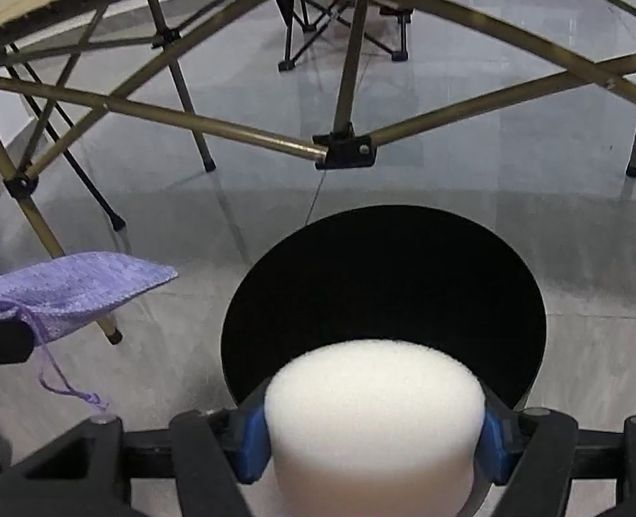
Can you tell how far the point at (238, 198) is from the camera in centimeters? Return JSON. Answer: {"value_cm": 91.0}
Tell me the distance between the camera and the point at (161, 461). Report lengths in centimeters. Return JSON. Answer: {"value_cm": 9.2}
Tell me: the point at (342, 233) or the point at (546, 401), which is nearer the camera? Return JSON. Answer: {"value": "point at (342, 233)"}
